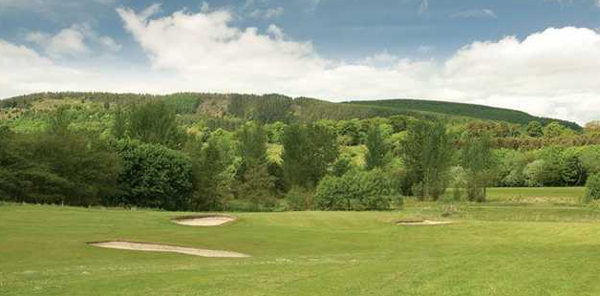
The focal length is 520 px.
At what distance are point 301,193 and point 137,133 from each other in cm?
2752

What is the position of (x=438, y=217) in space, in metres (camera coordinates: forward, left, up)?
(46.12, -12.23, -6.14)

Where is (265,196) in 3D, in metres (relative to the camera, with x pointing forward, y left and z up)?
(73.12, 4.90, -6.78)

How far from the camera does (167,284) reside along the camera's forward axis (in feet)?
48.0

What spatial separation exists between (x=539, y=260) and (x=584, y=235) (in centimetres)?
1635

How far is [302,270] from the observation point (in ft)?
56.3

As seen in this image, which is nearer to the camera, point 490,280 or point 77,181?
point 490,280

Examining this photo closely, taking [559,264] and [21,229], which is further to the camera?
[21,229]

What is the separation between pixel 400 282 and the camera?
14.3 meters

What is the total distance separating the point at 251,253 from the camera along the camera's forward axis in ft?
87.8

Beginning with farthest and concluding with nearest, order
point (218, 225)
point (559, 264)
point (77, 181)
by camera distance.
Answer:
point (77, 181) > point (218, 225) > point (559, 264)

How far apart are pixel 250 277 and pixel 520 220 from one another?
122 ft

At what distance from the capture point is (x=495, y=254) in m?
20.8

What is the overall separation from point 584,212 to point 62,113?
65906 millimetres

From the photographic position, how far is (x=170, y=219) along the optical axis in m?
39.5

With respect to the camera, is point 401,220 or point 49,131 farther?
point 49,131

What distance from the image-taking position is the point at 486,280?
14.1 m

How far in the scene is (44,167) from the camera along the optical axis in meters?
52.9

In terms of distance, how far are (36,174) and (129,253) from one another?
30780mm

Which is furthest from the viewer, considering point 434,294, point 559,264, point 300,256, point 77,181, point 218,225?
point 77,181

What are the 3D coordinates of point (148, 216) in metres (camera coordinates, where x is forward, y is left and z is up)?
(39.35, 11.46, -5.17)

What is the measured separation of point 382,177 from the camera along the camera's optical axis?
6261 cm

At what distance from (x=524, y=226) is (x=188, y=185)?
40.4m
